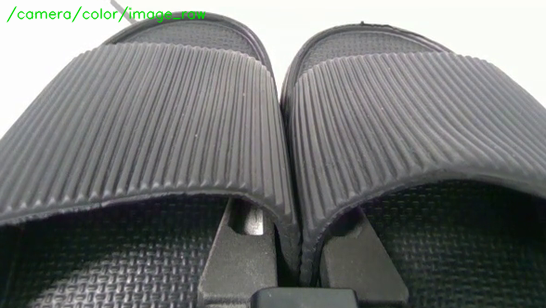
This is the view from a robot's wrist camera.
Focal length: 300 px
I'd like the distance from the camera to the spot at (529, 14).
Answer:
About 31.8 centimeters.
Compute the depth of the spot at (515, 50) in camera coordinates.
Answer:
About 34.0 centimeters.
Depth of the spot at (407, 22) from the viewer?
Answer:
About 38.5 centimeters.
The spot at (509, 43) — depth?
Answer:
About 34.1 centimeters.
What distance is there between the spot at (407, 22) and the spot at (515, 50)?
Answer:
About 11.9 centimeters.
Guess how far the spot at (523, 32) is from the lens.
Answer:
About 32.7 centimeters.
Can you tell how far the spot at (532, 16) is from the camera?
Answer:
About 31.7 centimeters.
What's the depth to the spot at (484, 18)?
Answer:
About 34.3 centimeters.
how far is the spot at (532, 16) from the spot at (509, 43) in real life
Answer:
About 3.1 centimeters.
